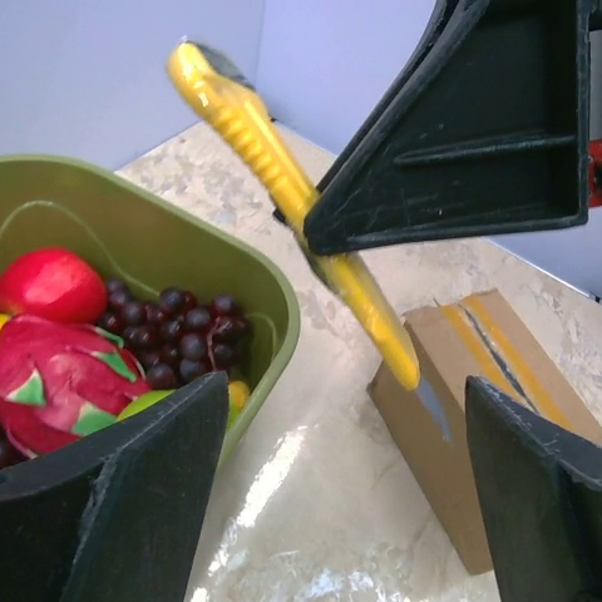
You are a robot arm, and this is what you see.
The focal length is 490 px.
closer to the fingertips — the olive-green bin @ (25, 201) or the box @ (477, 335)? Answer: The box.
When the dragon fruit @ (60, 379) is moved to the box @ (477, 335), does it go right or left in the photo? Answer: Right.
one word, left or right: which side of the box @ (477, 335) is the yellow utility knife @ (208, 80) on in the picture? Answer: Left.
